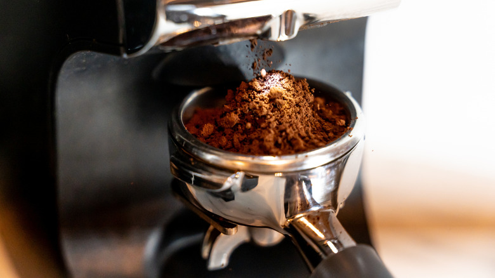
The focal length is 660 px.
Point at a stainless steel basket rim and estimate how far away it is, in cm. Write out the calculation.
Position in the image: (270, 160)
Endpoints: (176, 145), (363, 137)
Span in the image = sqrt((363 - 176)^2 + (145 - 137)^2) = 187 px
Actual span: about 6.6 cm
Distance = focal length * actual span / span in the image = 660 * 6.6 / 187 = 23.3 cm
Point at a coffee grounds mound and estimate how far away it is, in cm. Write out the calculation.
Position in the image: (270, 119)
Endpoints: (185, 125), (345, 113)
Span in the image = sqrt((345 - 185)^2 + (125 - 113)^2) = 160 px
Actual span: about 6.0 cm
Distance = focal length * actual span / span in the image = 660 * 6.0 / 160 = 24.8 cm
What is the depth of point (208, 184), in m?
0.23
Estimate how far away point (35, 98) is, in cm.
24.9
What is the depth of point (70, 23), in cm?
23.2
